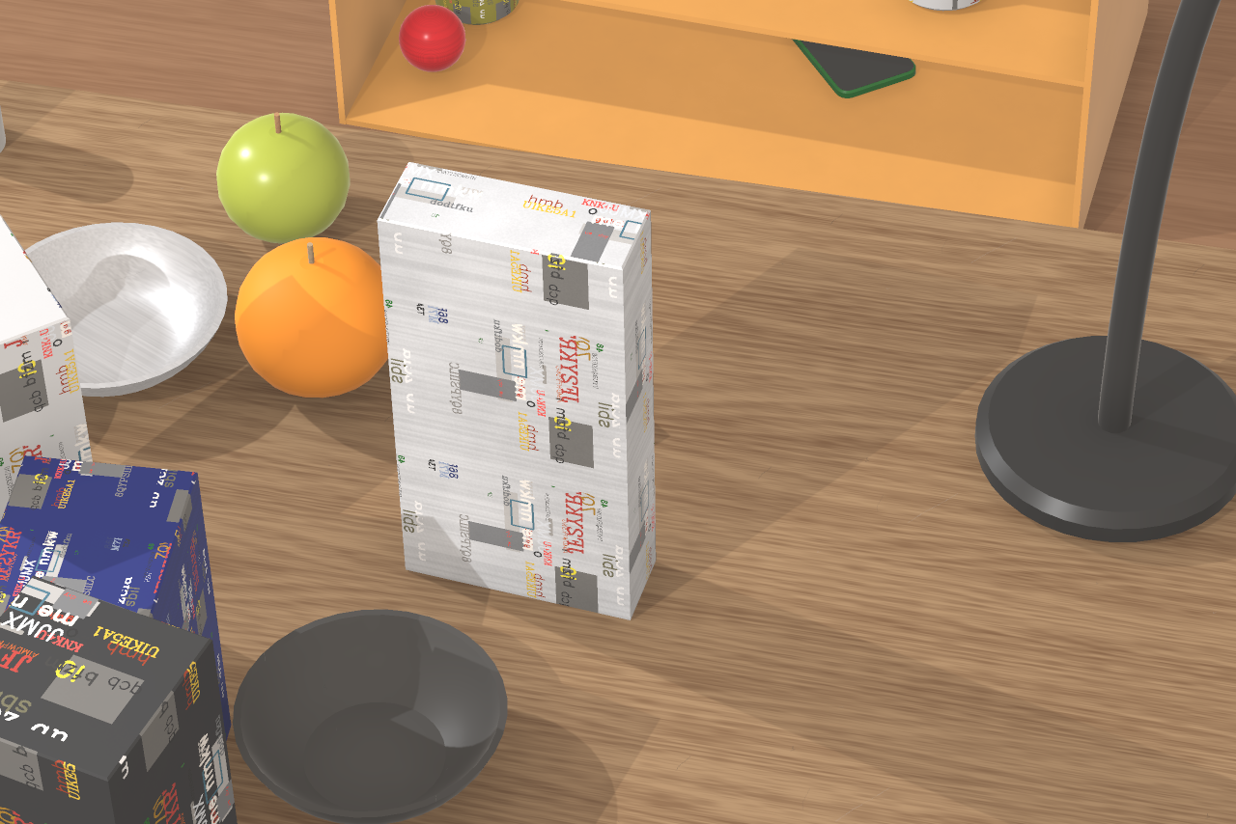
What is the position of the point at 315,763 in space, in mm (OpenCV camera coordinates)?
(-119, 139, 1532)

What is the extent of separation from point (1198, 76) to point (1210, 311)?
1513mm

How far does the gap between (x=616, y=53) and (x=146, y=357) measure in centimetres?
155.9

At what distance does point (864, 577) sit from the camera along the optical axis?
5.263ft

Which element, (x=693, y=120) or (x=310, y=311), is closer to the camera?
(x=310, y=311)

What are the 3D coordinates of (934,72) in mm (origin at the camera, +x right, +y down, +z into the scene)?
(260, -279, 3195)

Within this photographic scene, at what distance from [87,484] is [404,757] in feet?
0.593

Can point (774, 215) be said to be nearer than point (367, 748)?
No

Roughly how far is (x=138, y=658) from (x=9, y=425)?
0.568ft

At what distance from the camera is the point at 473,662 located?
1539 millimetres

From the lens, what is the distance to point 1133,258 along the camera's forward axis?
156.6 centimetres

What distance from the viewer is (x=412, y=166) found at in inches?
58.82

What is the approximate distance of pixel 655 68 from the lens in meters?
3.205

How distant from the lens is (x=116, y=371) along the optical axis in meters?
1.693

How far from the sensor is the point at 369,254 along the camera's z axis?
5.742ft

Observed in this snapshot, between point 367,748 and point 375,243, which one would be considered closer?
point 367,748

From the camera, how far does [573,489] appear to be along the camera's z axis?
5.066ft
